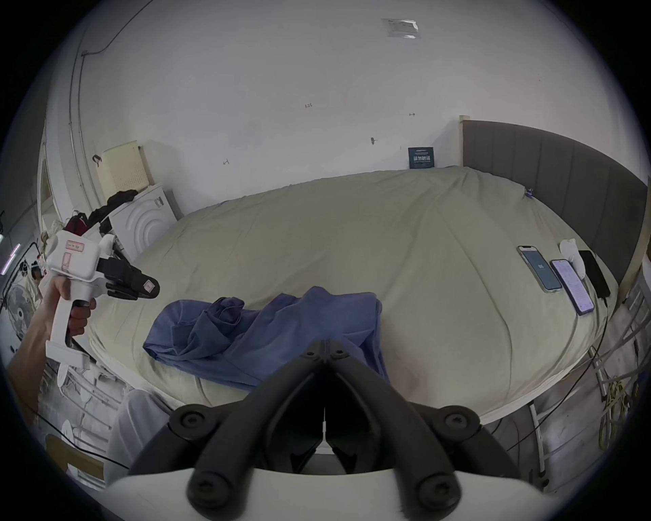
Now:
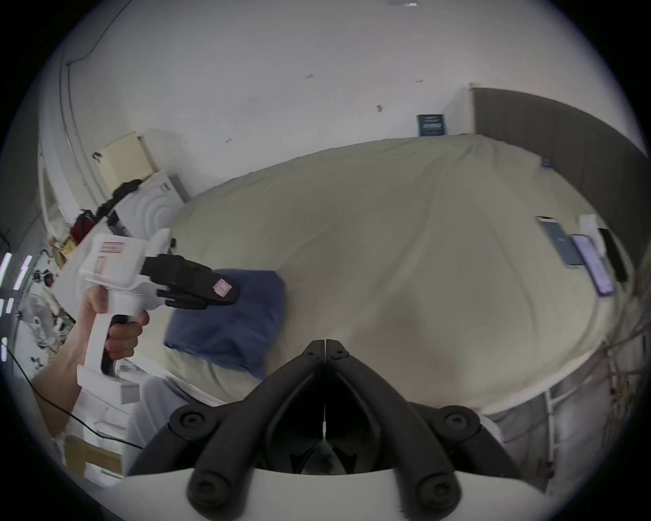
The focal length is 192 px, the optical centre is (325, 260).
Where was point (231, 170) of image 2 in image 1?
[225, 192]
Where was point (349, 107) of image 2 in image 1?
[344, 138]
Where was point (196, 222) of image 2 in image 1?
[188, 241]
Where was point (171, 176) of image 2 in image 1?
[166, 192]
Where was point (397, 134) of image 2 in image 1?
[389, 167]
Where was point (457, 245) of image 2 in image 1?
[442, 275]
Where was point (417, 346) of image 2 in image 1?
[404, 369]
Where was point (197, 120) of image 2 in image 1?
[197, 138]
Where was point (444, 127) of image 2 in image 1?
[433, 159]
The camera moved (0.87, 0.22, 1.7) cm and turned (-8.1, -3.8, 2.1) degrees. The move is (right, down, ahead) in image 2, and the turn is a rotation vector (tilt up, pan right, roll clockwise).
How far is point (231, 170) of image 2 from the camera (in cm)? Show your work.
In image 1: (225, 192)
Lens distortion: too large to triangulate
Depth ≈ 120.3 cm
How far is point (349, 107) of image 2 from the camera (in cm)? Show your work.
In image 1: (344, 138)
Lens distortion: too large to triangulate
Depth ≈ 87.2 cm
